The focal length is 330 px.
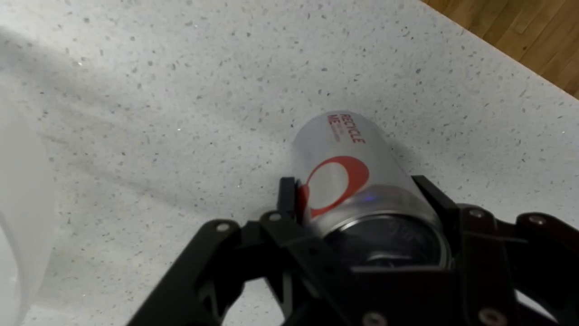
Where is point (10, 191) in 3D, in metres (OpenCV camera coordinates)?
(-0.106, 0.012, 0.124)

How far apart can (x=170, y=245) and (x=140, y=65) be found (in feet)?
0.434

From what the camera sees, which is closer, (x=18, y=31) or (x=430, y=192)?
(x=430, y=192)

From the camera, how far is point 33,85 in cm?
18.0

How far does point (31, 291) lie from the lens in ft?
0.461

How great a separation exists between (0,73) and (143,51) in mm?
76

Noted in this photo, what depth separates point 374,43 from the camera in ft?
0.618

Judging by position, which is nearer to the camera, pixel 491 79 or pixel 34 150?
pixel 34 150

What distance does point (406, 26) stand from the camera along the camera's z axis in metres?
0.186

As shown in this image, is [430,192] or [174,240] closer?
[430,192]

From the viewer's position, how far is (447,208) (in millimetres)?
132

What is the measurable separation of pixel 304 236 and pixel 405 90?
0.138 meters

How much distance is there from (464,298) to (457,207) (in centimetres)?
6.3

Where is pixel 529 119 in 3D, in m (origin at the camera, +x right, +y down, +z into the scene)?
(0.161, -0.027, 0.225)

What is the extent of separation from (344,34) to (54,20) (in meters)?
0.149

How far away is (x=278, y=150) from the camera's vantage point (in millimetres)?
216

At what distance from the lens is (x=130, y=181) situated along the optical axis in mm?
215

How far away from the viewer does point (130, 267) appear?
9.92 inches

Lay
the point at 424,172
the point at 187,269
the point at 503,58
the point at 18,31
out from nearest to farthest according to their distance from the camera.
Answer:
the point at 187,269 → the point at 18,31 → the point at 503,58 → the point at 424,172

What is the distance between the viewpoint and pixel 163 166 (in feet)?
0.698

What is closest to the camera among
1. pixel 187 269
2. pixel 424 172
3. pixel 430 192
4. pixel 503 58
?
pixel 187 269

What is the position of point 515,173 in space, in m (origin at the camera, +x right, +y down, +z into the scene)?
(0.167, 0.011, 0.247)

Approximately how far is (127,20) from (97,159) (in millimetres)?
87
